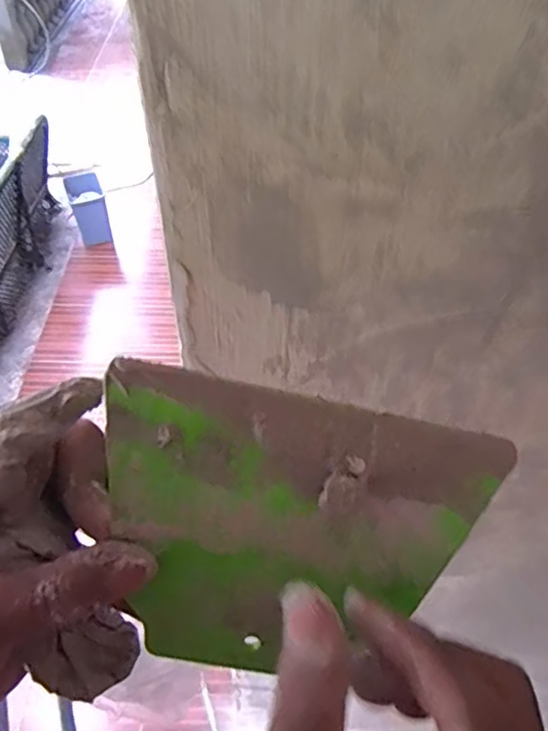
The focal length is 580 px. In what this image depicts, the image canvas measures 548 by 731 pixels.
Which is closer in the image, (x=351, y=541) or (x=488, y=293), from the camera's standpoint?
(x=351, y=541)

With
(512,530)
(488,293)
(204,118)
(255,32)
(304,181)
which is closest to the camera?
(255,32)

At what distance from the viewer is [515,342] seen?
1.145ft

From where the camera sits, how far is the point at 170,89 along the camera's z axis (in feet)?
0.75

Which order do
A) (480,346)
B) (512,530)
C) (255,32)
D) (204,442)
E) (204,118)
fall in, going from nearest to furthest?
(204,442) → (255,32) → (204,118) → (480,346) → (512,530)

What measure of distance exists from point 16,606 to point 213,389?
8.7cm

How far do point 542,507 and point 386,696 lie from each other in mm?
386

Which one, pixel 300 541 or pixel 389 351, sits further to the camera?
pixel 389 351

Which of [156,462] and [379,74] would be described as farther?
[379,74]

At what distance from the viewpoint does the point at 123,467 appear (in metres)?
0.18

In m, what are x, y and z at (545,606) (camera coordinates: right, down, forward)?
(0.340, 0.302, 0.736)

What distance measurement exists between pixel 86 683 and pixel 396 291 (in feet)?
0.76

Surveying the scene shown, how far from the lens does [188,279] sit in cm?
30.7

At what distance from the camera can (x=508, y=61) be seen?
0.724 ft

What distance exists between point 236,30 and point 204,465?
0.515ft

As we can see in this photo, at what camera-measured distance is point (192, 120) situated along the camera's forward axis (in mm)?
238

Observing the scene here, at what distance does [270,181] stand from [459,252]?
0.10m

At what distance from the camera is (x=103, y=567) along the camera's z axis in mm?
179

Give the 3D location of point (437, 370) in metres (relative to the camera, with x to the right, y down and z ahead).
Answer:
(0.104, 0.003, 0.370)

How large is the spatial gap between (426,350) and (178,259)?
0.16 metres

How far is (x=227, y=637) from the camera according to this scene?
203 millimetres

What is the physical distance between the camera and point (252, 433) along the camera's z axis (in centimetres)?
17.6

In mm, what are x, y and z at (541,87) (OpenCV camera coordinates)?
(106, -110, 228)
